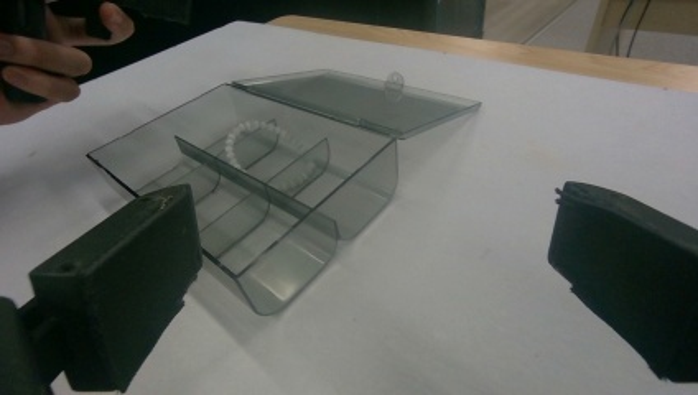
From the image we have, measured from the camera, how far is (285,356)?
17.0 centimetres

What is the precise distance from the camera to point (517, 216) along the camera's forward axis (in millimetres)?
213

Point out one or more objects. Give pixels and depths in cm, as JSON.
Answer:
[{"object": "box", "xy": [362, 190], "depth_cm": 20.3}]

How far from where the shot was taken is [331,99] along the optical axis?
1.141 feet

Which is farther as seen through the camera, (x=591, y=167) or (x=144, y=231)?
(x=591, y=167)

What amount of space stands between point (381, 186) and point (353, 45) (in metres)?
0.304

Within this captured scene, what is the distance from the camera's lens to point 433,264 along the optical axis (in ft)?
0.646

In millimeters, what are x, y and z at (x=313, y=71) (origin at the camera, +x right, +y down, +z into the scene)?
(-40, -144, 409)

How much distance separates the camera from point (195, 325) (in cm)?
18.9

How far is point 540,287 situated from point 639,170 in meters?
0.120

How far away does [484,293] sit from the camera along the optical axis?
179 millimetres

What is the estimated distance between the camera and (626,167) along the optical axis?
0.231m

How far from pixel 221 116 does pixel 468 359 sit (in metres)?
0.271

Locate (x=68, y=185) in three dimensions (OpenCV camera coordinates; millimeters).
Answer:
(-242, -10, 306)

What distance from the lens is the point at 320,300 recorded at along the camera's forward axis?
190 mm

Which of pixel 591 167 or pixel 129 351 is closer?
pixel 129 351

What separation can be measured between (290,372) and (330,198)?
84 mm

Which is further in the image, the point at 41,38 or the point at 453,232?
the point at 41,38
